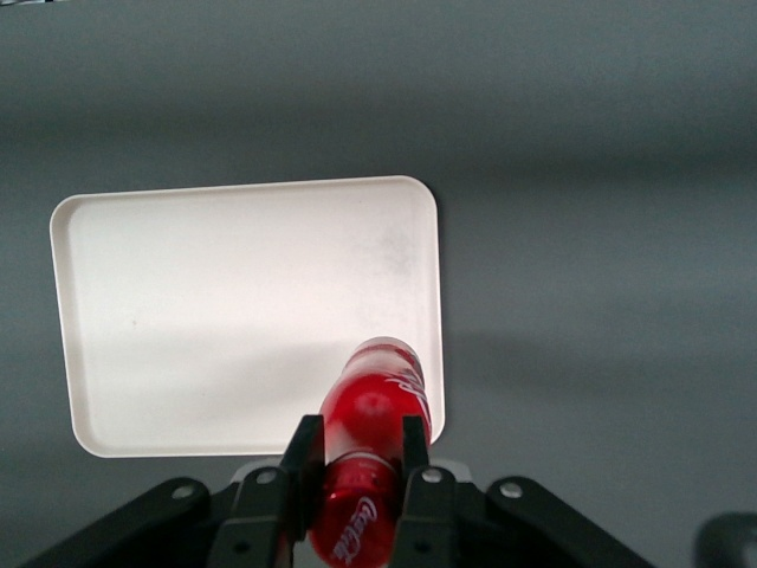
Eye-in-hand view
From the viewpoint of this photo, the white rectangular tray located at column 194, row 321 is 18 inches away.
